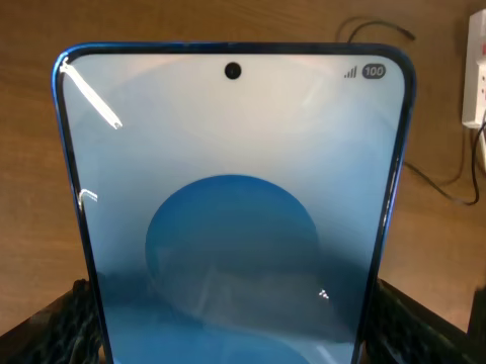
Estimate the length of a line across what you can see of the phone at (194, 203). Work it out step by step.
Real size ≈ 7.5 cm
Edge pixels: (75, 203), (391, 203)
Apparent size = 391 - 75 = 316 px
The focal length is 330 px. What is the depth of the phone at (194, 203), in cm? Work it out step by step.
Distance from the camera = focal length · real size / apparent size = 330 · 7.5 / 316 = 7.8 cm
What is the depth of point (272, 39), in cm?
47.7
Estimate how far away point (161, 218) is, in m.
0.079
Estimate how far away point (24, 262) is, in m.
0.375
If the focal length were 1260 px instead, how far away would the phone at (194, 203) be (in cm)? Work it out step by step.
Distance from the camera = focal length · real size / apparent size = 1260 · 7.5 / 316 = 29.9 cm
